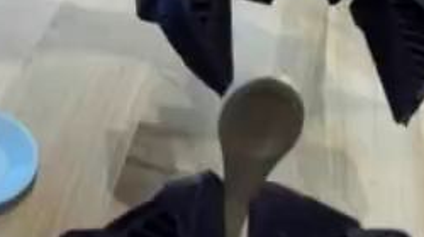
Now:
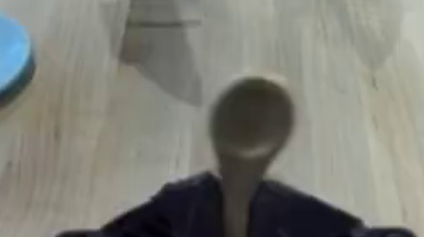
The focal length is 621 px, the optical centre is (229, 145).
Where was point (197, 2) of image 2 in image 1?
[192, 153]
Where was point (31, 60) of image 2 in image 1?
[33, 174]
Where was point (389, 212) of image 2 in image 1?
out of view
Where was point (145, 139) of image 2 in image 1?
out of view
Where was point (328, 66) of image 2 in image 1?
out of view
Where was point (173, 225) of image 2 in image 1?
on the gripper
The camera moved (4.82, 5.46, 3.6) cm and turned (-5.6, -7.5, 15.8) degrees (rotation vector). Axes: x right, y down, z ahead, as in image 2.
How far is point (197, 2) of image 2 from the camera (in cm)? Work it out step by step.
In image 1: (192, 153)
Lens distortion: small
With the camera's turn undone = (192, 153) rotated by (5.6, 7.5, -15.8) degrees = (268, 91)
Parallax in y = 91 − 2 = 89 px
Pixels from centre = 91 − 145 = -54 px
Depth = (focal length × move down − pixels from centre × move ahead) / parallax = (621 × 5.46 − (-54) × 3.6) / 89 = (3390.66 − (-194.4)) / 89 = 3585.06 / 89 = 40.3 cm
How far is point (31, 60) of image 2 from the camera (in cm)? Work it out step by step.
In image 1: (33, 174)
Lens distortion: small
With the camera's turn undone = (33, 174) rotated by (5.6, 7.5, -15.8) degrees = (125, 154)
Parallax in x = 125 − 31 = 94 px
Pixels from centre = 125 − 229 = -104 px
Depth = (focal length × move right − pixels from centre × move ahead) / parallax = (621 × 4.82 − (-104) × 3.6) / 94 = (2993.22 − (-374.4)) / 94 = 3367.62 / 94 = 35.8 cm
